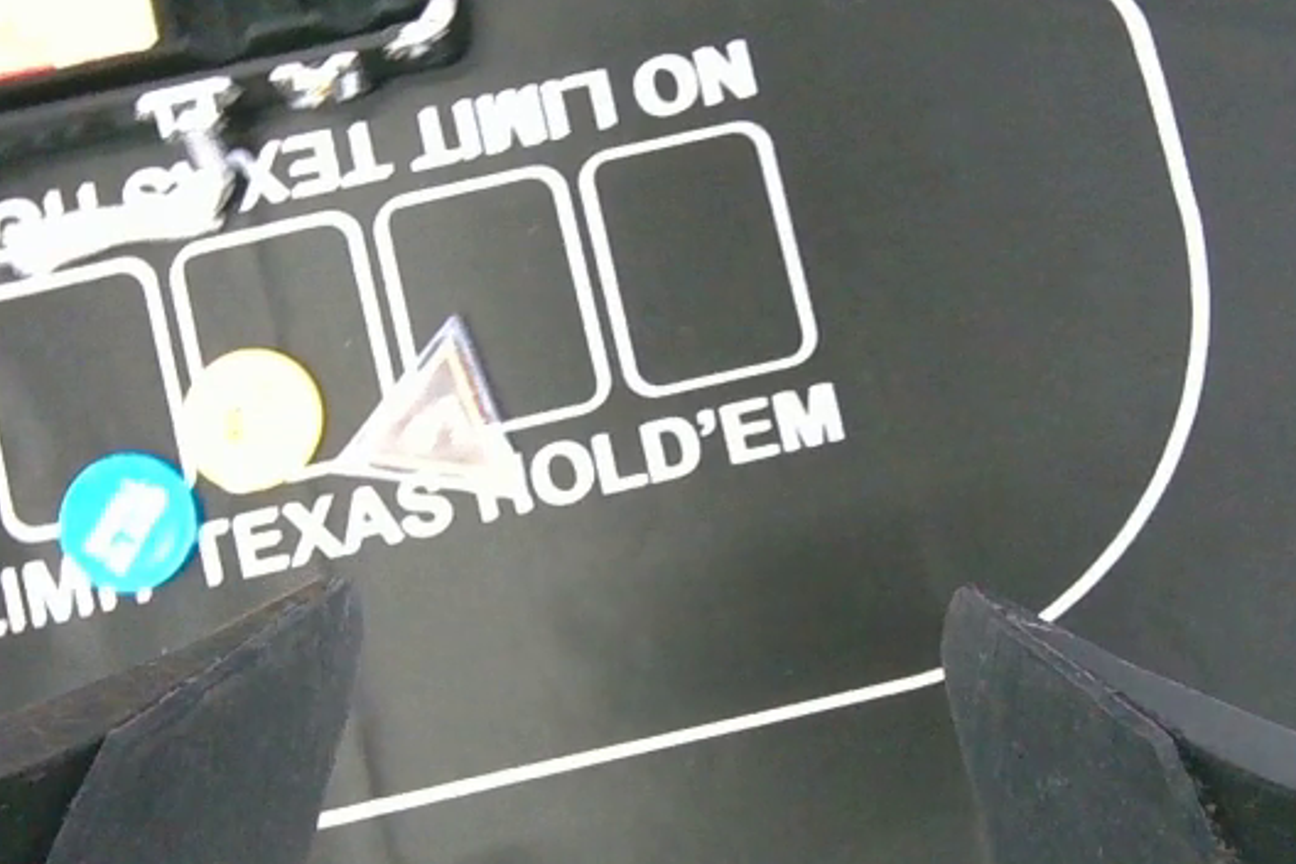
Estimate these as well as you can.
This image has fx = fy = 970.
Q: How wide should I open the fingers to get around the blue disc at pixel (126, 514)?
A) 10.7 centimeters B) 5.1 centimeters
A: B) 5.1 centimeters
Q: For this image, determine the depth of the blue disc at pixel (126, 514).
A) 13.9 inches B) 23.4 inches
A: A) 13.9 inches
